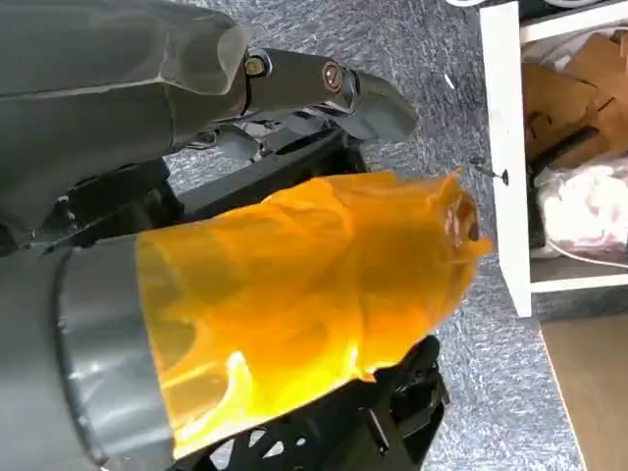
[INFO] the surface at <411, 151> depth (from camera) (cm): 59.0
[INFO] extra camera distance the surface at <461, 365> compared to the surface at <562, 111> (cm): 22.3
[INFO] the surface at <352, 48> or the surface at <540, 323> farther away: surface at <540, 323>
[INFO] lens-to-surface at <370, 442> distance (cm): 26.6
[INFO] the surface at <479, 364> depth from viewpoint (cm): 70.9
